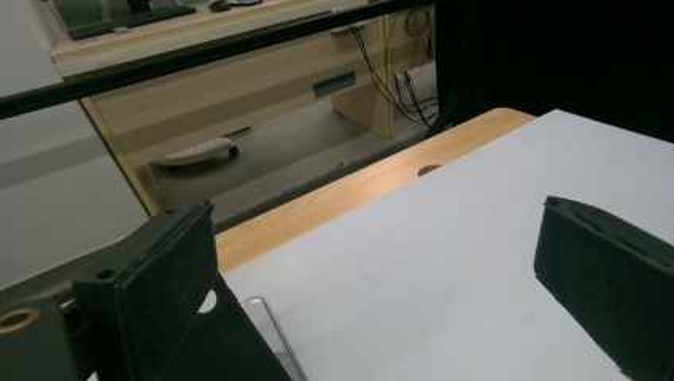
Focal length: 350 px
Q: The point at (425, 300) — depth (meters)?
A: About 0.317 m.
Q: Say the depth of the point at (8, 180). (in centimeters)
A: The camera is 105.8 cm from the point at (8, 180).
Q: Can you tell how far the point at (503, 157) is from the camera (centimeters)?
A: I'd estimate 47.7 cm.
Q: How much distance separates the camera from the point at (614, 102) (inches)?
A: Looks like 41.1 in.
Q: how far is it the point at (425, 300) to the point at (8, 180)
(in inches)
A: Roughly 52.4 in.
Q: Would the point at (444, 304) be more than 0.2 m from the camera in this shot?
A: yes
